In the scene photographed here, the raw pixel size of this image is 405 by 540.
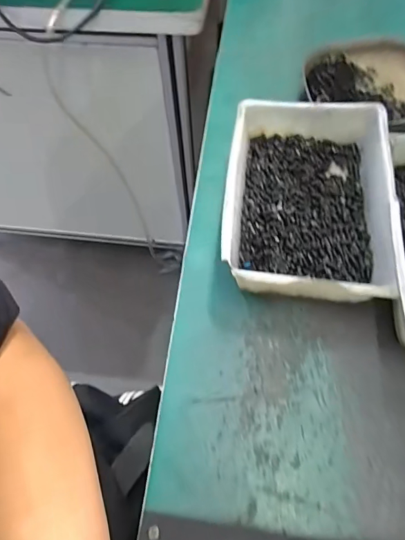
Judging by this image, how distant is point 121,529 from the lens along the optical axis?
0.309 meters

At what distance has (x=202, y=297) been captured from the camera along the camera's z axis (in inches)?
13.75

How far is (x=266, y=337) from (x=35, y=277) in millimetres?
1076

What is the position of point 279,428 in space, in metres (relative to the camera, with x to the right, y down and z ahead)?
(0.059, 0.121, 0.299)

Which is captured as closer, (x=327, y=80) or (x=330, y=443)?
(x=330, y=443)

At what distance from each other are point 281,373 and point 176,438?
97 millimetres

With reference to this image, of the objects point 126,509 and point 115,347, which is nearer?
point 126,509

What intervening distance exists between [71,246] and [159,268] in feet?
0.888

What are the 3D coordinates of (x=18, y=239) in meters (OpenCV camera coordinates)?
(-0.551, -0.092, 1.188)

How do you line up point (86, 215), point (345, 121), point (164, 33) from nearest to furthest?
point (345, 121) → point (164, 33) → point (86, 215)

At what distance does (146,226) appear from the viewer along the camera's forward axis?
1.075 m

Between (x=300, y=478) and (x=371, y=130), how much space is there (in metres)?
0.317

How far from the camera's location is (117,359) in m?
1.258

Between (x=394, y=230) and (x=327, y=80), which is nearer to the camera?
(x=394, y=230)

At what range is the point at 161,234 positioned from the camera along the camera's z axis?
3.567 feet

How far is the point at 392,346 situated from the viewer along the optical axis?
1.059 feet

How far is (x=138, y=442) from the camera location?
1.121 ft

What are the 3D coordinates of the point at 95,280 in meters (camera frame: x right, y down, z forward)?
(-0.332, 0.031, 1.223)

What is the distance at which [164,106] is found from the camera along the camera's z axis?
2.347ft

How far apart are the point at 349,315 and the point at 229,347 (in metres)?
0.106

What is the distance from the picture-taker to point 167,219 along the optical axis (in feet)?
3.398

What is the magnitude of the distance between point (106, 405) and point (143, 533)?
18.4 cm

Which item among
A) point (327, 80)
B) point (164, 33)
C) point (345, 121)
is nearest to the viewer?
point (345, 121)
